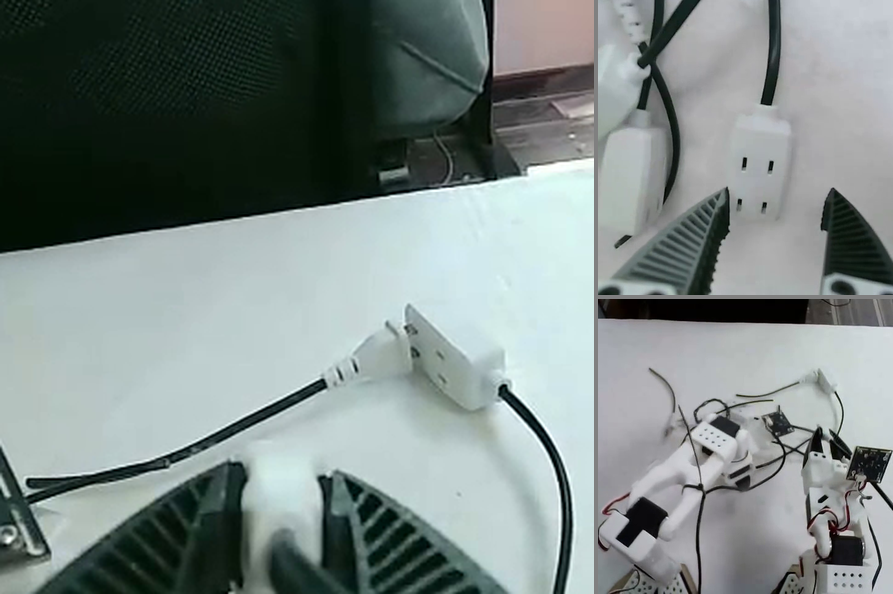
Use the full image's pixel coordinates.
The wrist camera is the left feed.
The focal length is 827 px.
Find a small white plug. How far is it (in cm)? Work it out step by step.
Pixel: (272, 506)
Edges: (241, 525), (320, 530)
Size in the image = sqrt((320 - 241)^2 + (530 - 525)^2) = 79 px
Physical size ≈ 1.2 cm
Distance = focal length * physical size / size in the image = 827 * 1.2 / 79 = 12.6 cm
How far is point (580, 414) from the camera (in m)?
0.331
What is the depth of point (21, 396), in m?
0.387
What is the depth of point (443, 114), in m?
0.695
